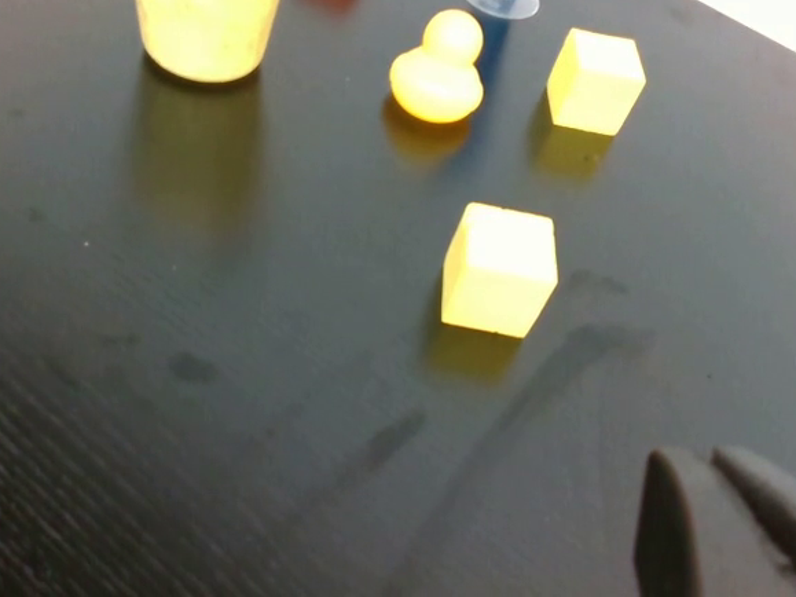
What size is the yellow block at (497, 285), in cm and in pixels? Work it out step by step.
True size ~ 4.8 cm
Opposite edges: (489, 330), (512, 210)
Apparent size = sqrt((512 - 489)**2 + (330 - 210)**2) = 122 px
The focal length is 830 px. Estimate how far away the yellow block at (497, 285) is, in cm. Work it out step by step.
Distance = focal length * true size / apparent size = 830 * 4.8 / 122 = 32.7 cm
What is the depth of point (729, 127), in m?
0.48
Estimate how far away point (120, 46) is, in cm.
39.2
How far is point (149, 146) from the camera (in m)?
0.35
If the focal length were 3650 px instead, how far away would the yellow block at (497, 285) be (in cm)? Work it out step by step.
Distance = focal length * true size / apparent size = 3650 * 4.8 / 122 = 143.6 cm
